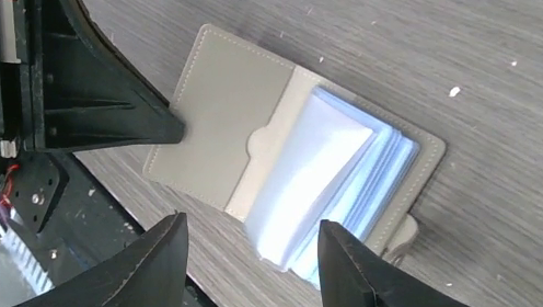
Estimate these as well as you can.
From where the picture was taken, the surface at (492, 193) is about 0.229 metres away.
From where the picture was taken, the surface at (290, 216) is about 0.269 metres away.
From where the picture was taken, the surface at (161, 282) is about 0.110 metres away.
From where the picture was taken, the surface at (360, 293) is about 0.087 metres away.
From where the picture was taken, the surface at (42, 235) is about 0.424 metres away.
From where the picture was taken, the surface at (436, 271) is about 0.240 metres away.
